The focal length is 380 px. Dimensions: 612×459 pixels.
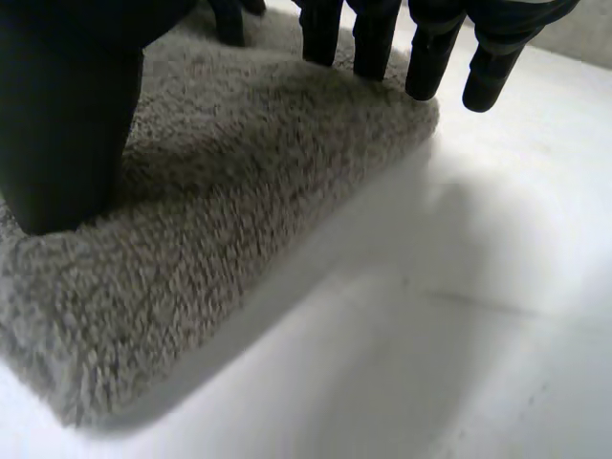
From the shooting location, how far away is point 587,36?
18.13 inches

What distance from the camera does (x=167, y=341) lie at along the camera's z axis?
0.316ft

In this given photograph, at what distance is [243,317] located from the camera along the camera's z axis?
0.430ft

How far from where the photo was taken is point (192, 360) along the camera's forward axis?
118 millimetres
